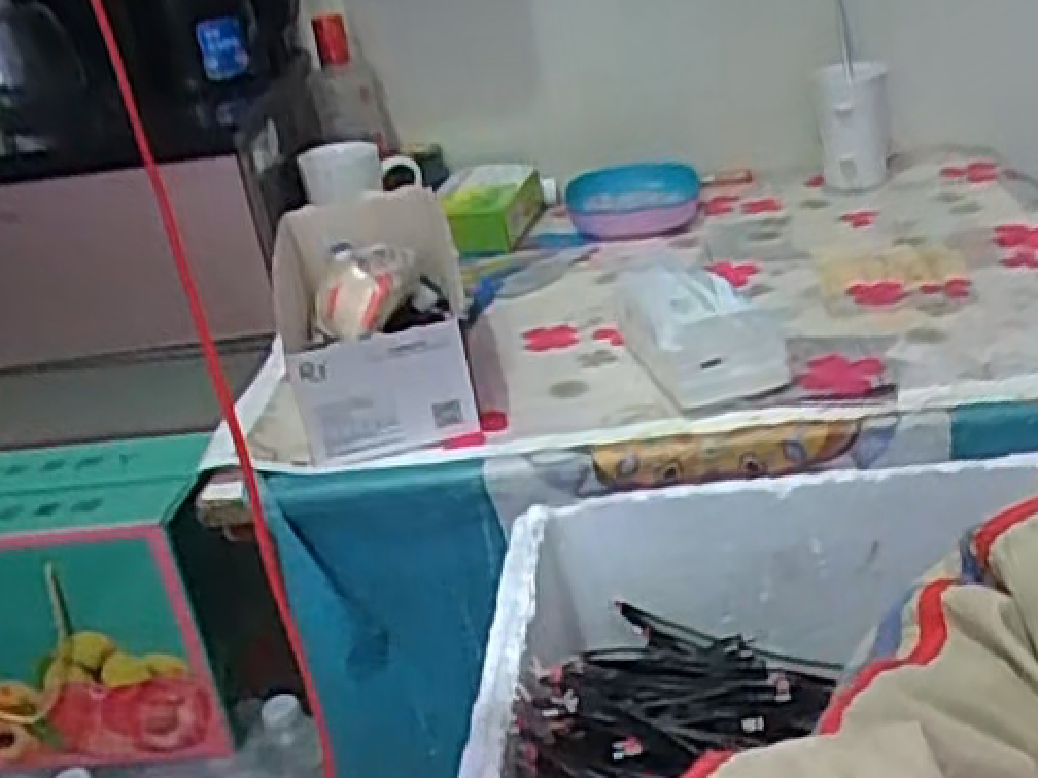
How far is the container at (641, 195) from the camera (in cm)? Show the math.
Edges: (564, 204), (701, 191)
True size ~ 14.0 cm
Size in pixels = sqrt((701 - 564)**2 + (204 - 191)**2) = 138 px
Focal length ~ 1260 px
Distance = focal length * true size / size in pixels = 1260 * 14.0 / 138 = 127.8 cm
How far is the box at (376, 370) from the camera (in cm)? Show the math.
Edges: (355, 199), (399, 450)
True size ~ 19.9 cm
Size in pixels = sqrt((399 - 355)**2 + (450 - 199)**2) = 255 px
Distance = focal length * true size / size in pixels = 1260 * 19.9 / 255 = 98.3 cm
